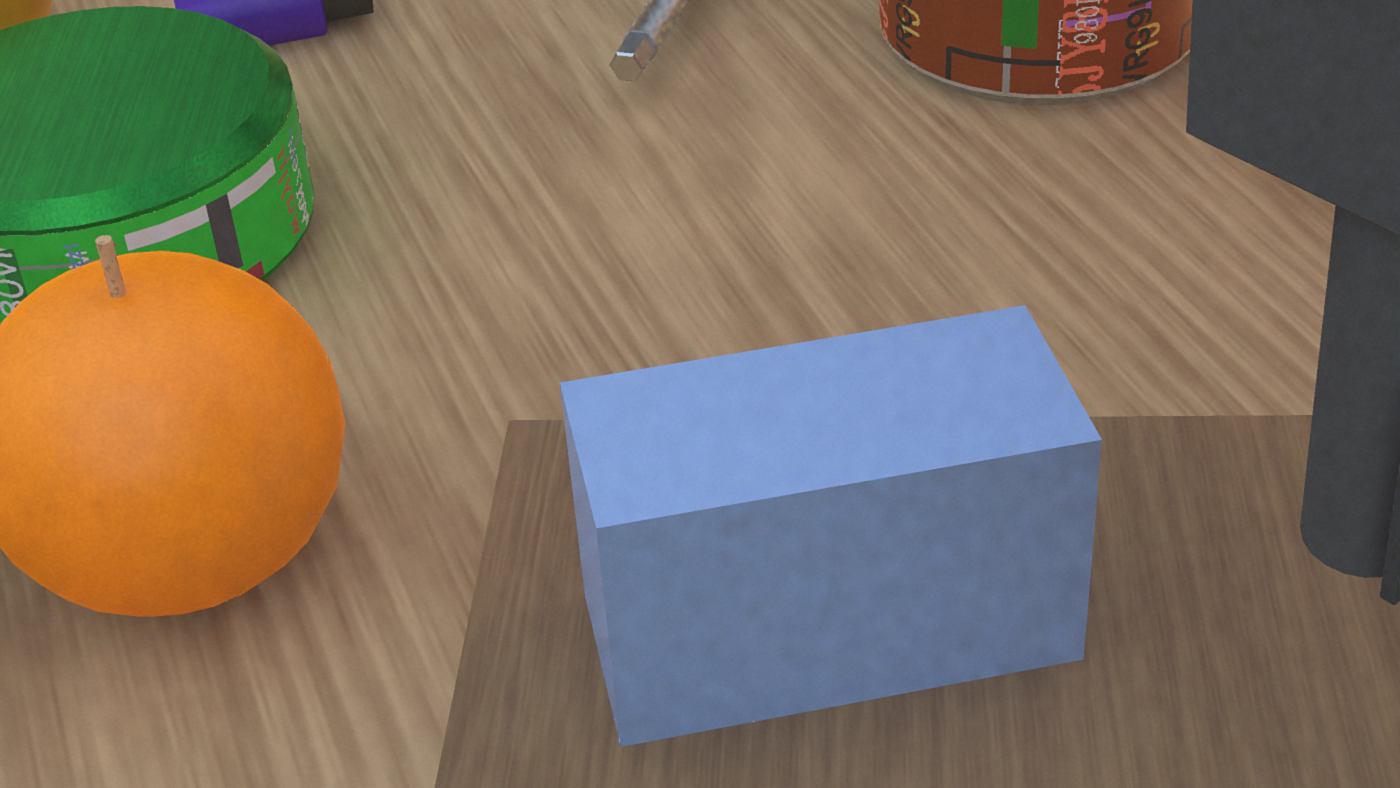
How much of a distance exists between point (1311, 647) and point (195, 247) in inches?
8.59

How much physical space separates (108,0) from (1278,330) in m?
0.305

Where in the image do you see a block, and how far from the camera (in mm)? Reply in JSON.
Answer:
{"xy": [831, 521], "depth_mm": 304}

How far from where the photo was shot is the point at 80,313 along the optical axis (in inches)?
12.83

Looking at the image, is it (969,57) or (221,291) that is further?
(969,57)

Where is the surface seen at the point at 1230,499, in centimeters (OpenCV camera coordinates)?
(9.1, 1.8, 36.0)

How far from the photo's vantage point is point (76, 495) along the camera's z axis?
317 millimetres

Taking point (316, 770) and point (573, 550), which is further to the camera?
point (573, 550)

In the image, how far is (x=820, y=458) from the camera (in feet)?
1.000

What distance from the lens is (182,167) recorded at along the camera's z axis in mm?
400

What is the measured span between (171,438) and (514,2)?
23.0 cm

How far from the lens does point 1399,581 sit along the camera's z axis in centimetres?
18.9

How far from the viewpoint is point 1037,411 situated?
0.311 metres

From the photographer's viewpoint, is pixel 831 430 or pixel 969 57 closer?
pixel 831 430

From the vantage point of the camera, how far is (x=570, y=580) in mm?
353

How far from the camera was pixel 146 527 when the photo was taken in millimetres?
320

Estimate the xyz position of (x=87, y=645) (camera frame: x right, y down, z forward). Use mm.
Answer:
(-101, 42, 348)
